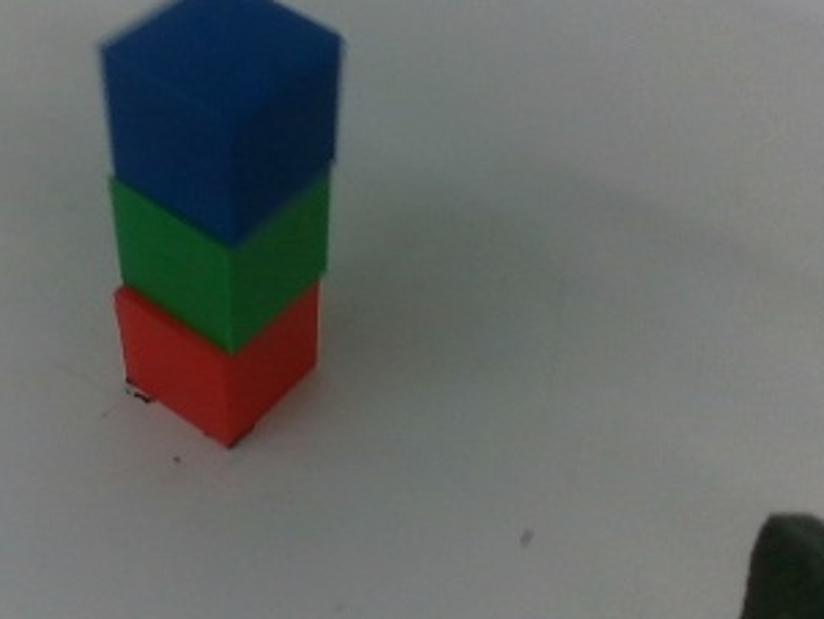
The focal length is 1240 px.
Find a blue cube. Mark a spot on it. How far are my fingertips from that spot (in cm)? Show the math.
Where the fingertips would meet: at (365, 609), depth ≈ 11.9 cm
Blue cube: at (220, 72), depth ≈ 33.5 cm
Forward = object depth - fingertip depth = 33.5 - 11.9 = 21.6 cm
Right of the fingertips ≈ -2.7 cm
Down from the fingertips ≈ -8.7 cm
Straight-line distance = √(forward² + right² + down²) = √(21.6² + (-2.7)² + (-8.7)²) = 23.4 cm
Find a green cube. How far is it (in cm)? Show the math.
Position in the image: (225, 286)
Edges: (122, 266), (325, 263)
Size in pixels = √((325 - 122)² + (266 - 263)²) = 203 px
Real size ≈ 6.6 cm
Distance from the camera = focal length × real size / size in pixels = 1240 × 6.6 / 203 = 40.3 cm
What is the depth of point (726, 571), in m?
0.403
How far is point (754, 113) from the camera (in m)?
0.557
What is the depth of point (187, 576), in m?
0.401
